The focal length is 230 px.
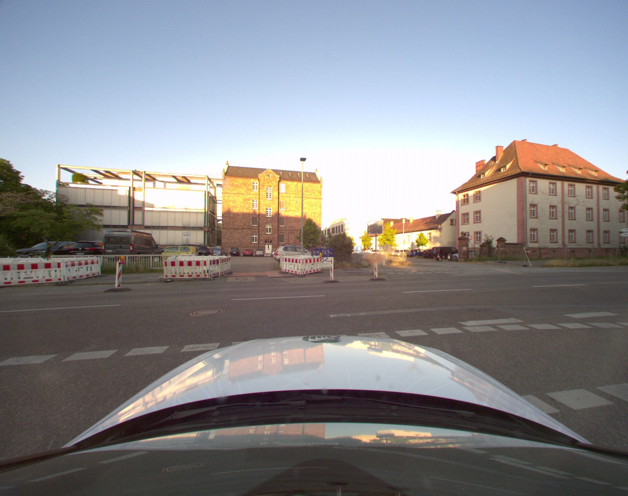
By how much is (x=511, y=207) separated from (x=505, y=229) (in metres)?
3.15

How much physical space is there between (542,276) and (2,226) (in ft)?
201

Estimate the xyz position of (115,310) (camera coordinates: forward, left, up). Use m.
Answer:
(5.70, 4.93, -1.52)

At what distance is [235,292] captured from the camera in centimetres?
846

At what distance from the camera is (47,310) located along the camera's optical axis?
5.66 m

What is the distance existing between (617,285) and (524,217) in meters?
26.9

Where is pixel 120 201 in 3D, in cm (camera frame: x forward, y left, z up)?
(4623, 3904, 885)

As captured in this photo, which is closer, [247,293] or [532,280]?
[247,293]

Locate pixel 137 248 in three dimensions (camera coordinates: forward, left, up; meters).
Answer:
(19.19, 14.78, -0.18)

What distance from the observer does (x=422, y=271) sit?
635 inches

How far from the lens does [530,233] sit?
3164 centimetres

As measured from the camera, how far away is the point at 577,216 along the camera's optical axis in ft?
112

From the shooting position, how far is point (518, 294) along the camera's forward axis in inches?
306

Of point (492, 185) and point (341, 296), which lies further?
point (492, 185)

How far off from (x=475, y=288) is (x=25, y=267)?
1902 centimetres

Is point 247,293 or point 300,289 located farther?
point 300,289

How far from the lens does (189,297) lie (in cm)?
740

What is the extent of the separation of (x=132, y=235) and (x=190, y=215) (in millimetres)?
33456

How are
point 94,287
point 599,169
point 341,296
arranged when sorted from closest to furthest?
point 341,296 → point 94,287 → point 599,169

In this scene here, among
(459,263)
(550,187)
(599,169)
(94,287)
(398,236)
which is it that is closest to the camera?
(94,287)

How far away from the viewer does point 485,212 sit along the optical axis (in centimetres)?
3652

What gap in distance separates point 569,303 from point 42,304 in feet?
47.4

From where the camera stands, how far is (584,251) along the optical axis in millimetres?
34320
